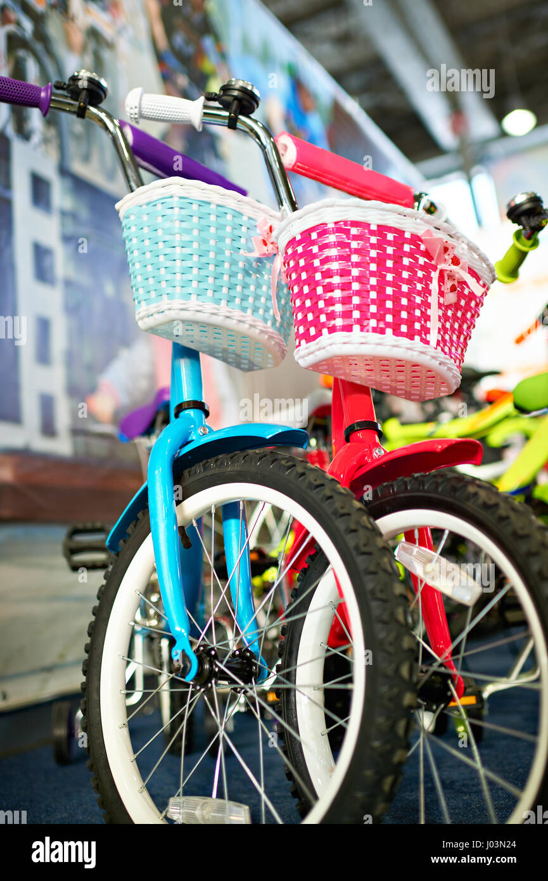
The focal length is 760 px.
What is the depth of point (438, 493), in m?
0.648
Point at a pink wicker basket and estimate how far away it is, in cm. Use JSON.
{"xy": [381, 294], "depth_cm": 66.8}
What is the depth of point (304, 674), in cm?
72.9
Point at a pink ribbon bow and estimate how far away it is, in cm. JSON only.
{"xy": [449, 279], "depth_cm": 70.4}
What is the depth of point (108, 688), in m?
0.740
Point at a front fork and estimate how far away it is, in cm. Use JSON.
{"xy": [168, 535], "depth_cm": 74.2}
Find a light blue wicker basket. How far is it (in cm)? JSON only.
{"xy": [204, 272], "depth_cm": 73.9}
